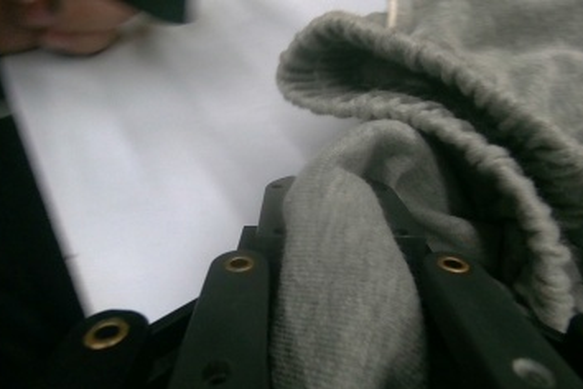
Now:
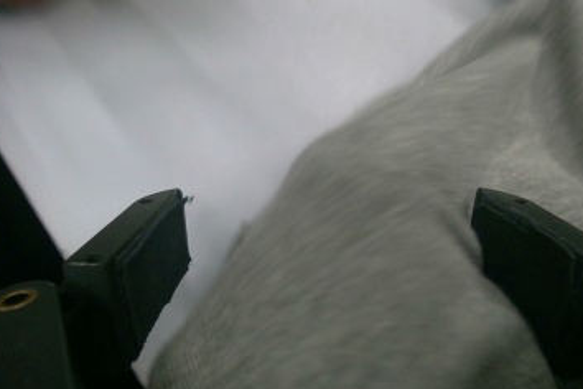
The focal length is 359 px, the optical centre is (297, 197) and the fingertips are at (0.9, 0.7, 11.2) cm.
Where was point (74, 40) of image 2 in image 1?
[114, 83]
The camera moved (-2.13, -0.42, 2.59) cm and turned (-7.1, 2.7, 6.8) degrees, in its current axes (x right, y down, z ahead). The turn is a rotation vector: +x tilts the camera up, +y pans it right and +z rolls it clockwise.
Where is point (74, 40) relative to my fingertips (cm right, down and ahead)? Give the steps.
Match in image 1: (114, 83)
Lens distortion: small
Corrected for the turn = (114, 83) rotated by (7.1, -2.7, -6.8) degrees = (67, 54)
Shift in y = 54 − 40 = 14 px
Pixels from centre = 54 − 197 = -143 px
Depth = (focal length × move down − pixels from centre × move ahead) ÷ shift = (359 × (-0.42) − (-143) × 2.59) ÷ 14 = (-150.78 − (-370.37)) ÷ 14 = 219.59 ÷ 14 = 15.7 cm
Right of the camera = (x − centre x) × depth ÷ focal length = (74 − 297) × 15.7 ÷ 359 = -9.8 cm
Down from the camera = (y − centre y) × depth ÷ focal length = (40 − 197) × 15.7 ÷ 359 = -6.9 cm
Offset = (right, down, depth) − fingertips = (-9.8, -6.9, 15.7) − (0.9, 0.7, 11.2) = (-10.7, -7.6, 4.5) cm
Is that point where the fingertips would close? no
